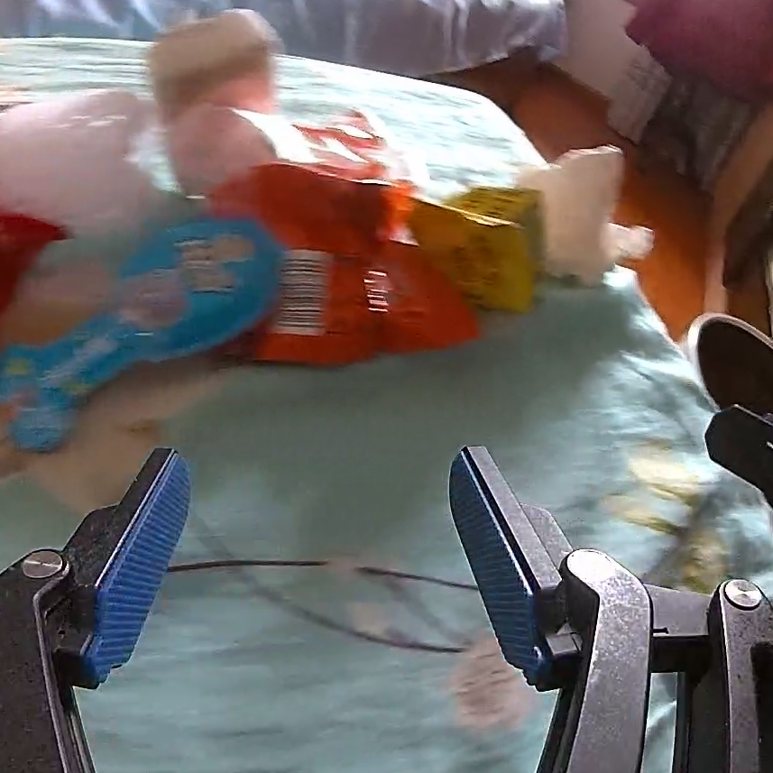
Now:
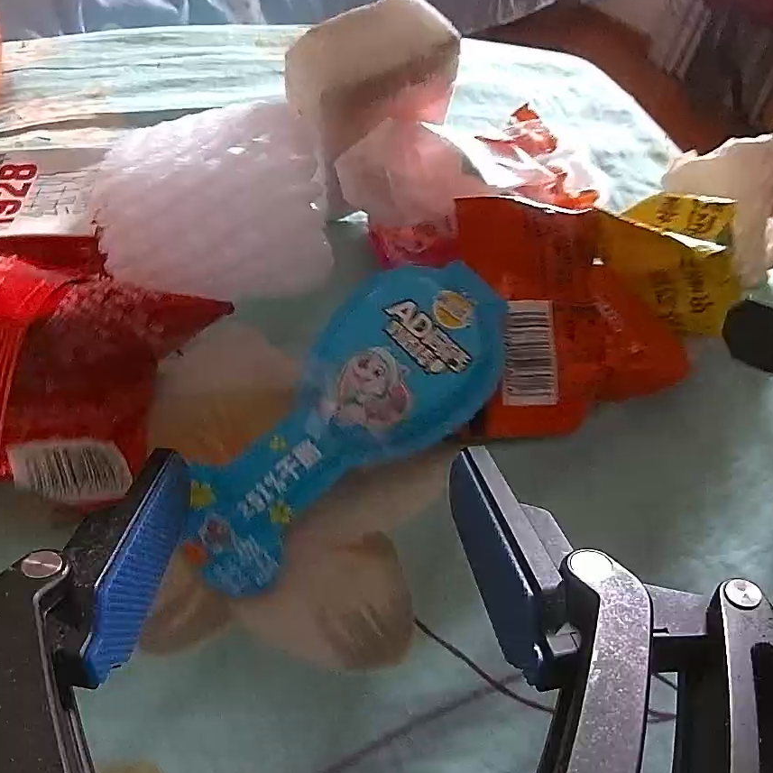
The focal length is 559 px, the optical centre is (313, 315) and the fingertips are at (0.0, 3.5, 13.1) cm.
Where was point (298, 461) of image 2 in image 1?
[95, 349]
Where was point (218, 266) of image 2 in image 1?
[59, 198]
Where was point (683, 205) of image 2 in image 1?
[488, 193]
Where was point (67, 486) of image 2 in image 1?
out of view
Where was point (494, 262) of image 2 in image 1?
[280, 218]
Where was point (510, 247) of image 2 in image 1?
[295, 206]
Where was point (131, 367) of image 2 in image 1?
out of view
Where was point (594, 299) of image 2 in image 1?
[380, 260]
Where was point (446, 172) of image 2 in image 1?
[248, 146]
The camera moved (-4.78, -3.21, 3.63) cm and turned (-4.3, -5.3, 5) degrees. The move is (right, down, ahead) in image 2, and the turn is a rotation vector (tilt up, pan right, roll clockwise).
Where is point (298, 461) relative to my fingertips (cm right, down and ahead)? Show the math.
Same point in image 1: (95, 349)
Lens distortion: too large to triangulate
Depth ≈ 13.2 cm
Right of the camera = (x - centre x) · depth / focal length = (298 - 313) · 13.2 / 559 = -0.4 cm
Down from the camera = (y - centre y) · depth / focal length = (461 - 315) · 13.2 / 559 = 3.4 cm
From the fingertips = (right, down, depth) - fingertips = (-0.4, 3.4, 13.2) - (0.0, 3.5, 13.1) = (-0.4, -0.1, 0.1) cm
If I closed now, would that point be between the fingertips? yes
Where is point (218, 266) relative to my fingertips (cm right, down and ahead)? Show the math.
Same point in image 1: (59, 198)
Lens distortion: too large to triangulate
Depth ≈ 13.1 cm
Right of the camera = (x - centre x) · depth / focal length = (218 - 313) · 13.1 / 559 = -2.2 cm
Down from the camera = (y - centre y) · depth / focal length = (266 - 315) · 13.1 / 559 = -1.1 cm
From the fingertips = (right, down, depth) - fingertips = (-2.2, -1.1, 13.1) - (0.0, 3.5, 13.1) = (-2.2, -4.6, 0.0) cm
If I closed now, would that point be between the fingertips? no
